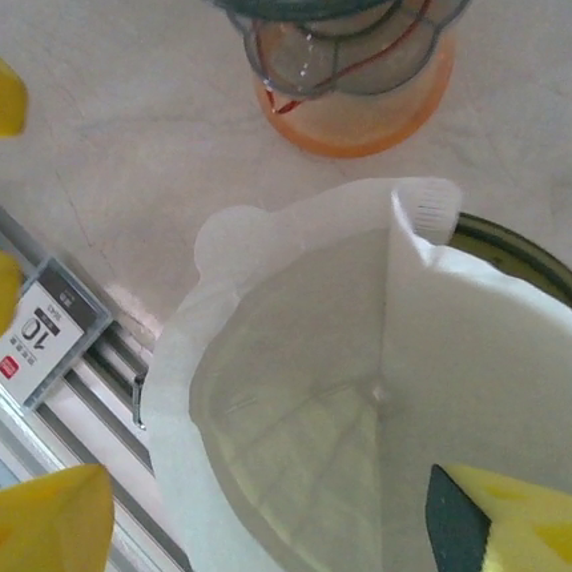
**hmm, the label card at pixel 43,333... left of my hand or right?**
left

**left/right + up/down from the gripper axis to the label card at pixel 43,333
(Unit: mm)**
left by 136 mm / down by 89 mm

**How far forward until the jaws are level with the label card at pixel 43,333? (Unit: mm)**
206 mm

